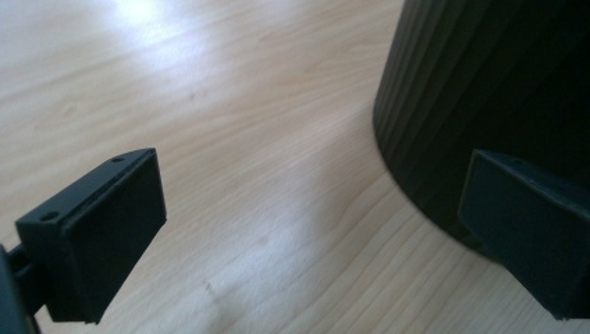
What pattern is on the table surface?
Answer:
It has a streaky wood grain pattern.
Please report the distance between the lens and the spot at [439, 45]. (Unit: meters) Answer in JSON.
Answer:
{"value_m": 0.131}
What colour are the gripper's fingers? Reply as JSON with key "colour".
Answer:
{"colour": "black"}
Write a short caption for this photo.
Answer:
A robot gripper reaches over a table beside a dark, ridged, round object.
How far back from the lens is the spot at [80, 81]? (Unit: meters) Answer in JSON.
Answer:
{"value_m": 0.228}
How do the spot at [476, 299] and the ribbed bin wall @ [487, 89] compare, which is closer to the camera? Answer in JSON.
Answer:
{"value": "ribbed bin wall @ [487, 89]"}
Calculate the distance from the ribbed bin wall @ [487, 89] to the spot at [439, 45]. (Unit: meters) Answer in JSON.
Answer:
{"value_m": 0.031}
